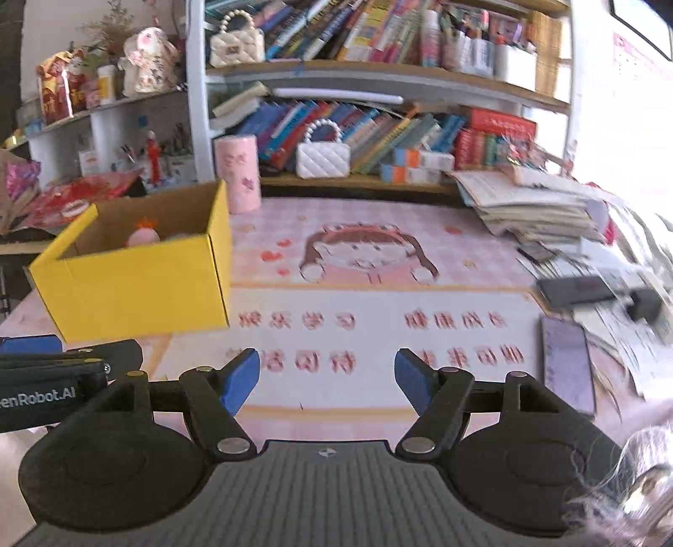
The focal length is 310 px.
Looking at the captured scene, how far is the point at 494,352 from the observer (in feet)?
1.027

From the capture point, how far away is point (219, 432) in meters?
0.060

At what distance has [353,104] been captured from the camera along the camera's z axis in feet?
2.226

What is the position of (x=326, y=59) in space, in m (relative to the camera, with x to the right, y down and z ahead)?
(0.003, -0.536, 0.627)

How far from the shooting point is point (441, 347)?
0.323 m

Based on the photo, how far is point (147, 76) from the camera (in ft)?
1.784

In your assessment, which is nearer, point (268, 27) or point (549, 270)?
point (549, 270)

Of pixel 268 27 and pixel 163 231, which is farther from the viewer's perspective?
pixel 268 27

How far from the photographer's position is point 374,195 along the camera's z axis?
0.736 metres

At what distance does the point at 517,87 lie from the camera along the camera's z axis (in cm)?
52.8

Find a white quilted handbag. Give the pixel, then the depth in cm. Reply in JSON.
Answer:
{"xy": [323, 157], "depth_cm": 69.4}

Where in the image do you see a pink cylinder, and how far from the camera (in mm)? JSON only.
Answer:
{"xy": [238, 172], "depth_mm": 592}

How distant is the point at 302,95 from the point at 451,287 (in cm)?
54.7

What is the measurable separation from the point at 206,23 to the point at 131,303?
669 millimetres

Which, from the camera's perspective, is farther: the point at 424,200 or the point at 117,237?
the point at 424,200

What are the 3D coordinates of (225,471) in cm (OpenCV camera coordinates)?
(-1.8, 3.5, 4.8)

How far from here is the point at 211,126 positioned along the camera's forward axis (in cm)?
66.9

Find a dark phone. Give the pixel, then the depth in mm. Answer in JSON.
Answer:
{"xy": [566, 362], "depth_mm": 273}

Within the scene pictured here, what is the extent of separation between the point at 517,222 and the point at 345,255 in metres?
0.359

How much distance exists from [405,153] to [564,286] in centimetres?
46.5
